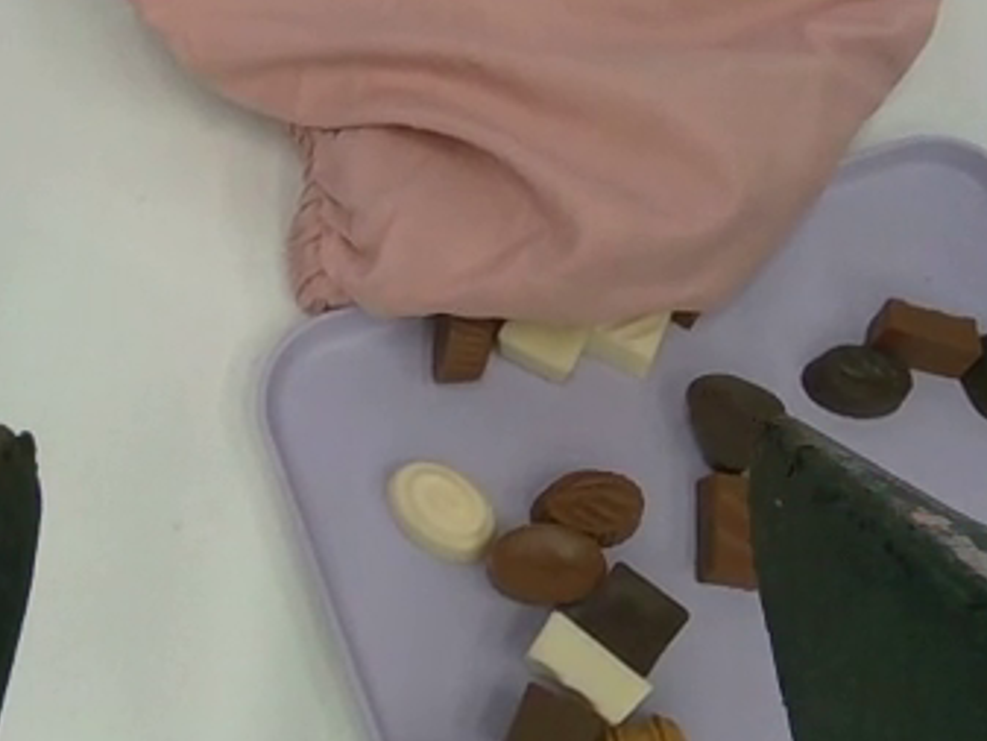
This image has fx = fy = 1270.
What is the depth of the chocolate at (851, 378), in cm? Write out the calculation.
Physical size: about 3.3 cm
Endpoints: (815, 360), (901, 404)
Size in pixels = sqrt((901 - 815)^2 + (404 - 360)^2) = 97 px
Distance from the camera = focal length * physical size / size in pixels = 1270 * 3.3 / 97 = 43.2 cm
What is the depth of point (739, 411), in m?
0.415
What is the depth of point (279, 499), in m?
0.408
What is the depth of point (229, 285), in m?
0.443
